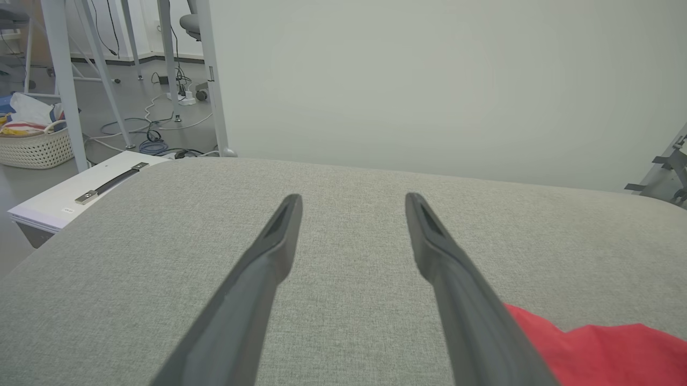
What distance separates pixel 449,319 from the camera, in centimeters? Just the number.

6.6

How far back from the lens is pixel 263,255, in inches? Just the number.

2.9

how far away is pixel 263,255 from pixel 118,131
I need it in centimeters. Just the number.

168.5

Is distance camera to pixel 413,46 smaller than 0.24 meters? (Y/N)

N

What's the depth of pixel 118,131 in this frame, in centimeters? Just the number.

130.3

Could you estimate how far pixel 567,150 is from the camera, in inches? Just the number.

26.0

